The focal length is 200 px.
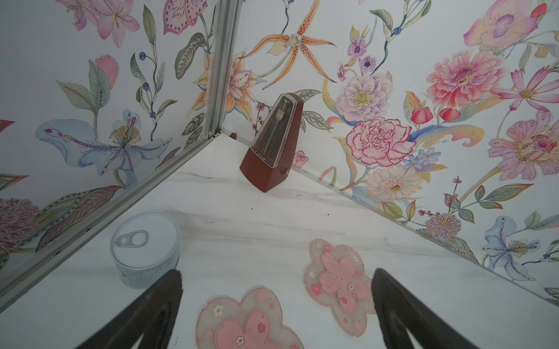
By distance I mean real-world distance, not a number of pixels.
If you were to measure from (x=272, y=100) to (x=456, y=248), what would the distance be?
0.680 meters

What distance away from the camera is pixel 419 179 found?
526 mm

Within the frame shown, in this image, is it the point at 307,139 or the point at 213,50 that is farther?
the point at 307,139

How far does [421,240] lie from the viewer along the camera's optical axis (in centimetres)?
53.3

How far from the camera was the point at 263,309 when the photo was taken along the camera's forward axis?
0.290 meters

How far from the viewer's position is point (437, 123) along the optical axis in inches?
17.87

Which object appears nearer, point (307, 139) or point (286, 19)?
point (286, 19)

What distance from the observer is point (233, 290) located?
0.295m

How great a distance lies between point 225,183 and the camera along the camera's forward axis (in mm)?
441

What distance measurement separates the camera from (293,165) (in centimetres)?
61.1

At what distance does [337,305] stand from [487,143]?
477 mm

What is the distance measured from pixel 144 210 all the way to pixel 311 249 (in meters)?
0.312

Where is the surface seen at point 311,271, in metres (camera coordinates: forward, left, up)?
(0.358, -0.063, -0.174)

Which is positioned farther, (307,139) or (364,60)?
(307,139)

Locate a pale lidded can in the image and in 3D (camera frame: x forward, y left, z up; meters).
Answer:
(145, 247), at (0.243, 0.163, -0.090)

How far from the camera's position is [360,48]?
42.7cm

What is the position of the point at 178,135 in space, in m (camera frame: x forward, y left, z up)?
(0.498, 0.249, 0.082)

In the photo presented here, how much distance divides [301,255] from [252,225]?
4.28 inches
